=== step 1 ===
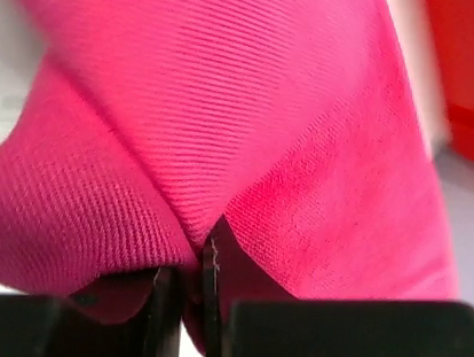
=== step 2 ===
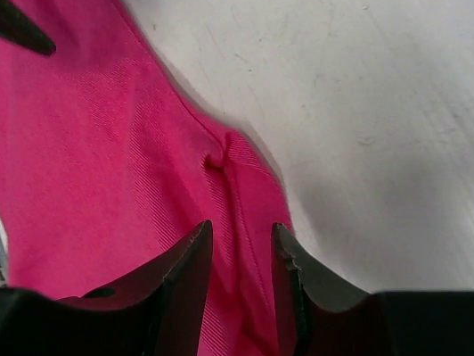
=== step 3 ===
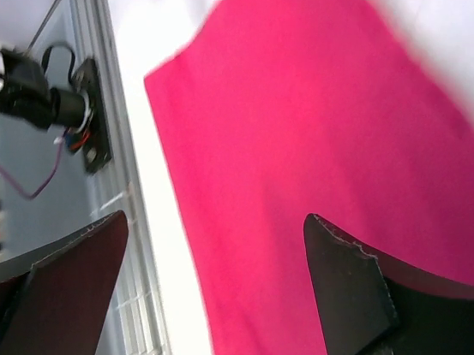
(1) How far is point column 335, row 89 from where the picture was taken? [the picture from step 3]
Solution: about 25.9 cm
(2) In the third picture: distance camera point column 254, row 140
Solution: about 31.4 cm
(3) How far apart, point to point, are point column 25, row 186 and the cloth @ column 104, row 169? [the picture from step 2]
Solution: about 9.4 cm
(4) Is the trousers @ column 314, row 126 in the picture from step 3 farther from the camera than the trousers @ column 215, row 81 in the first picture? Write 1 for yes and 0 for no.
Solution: 1
